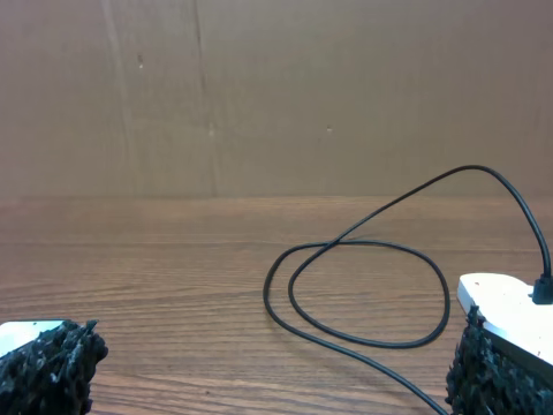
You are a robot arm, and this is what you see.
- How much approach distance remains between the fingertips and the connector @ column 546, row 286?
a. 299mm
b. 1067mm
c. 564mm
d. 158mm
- d
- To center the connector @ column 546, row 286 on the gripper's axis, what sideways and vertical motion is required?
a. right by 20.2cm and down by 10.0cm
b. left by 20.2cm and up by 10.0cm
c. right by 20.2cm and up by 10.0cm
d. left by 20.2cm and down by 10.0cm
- a
